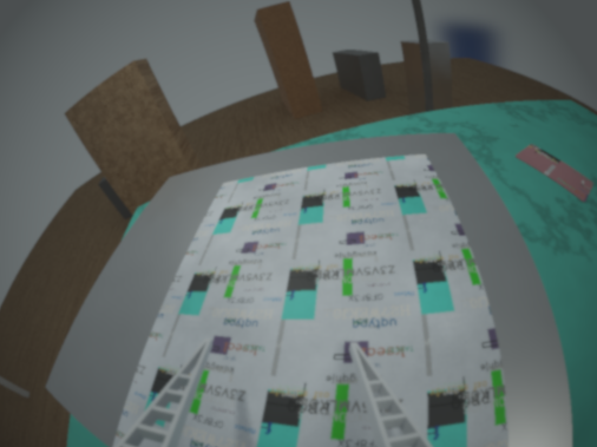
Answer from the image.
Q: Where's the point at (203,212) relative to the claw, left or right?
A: Left
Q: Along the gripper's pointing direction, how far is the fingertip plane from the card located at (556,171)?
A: 6.0 cm
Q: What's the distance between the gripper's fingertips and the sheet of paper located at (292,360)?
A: 1.5 cm
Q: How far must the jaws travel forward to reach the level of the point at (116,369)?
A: 1.4 cm
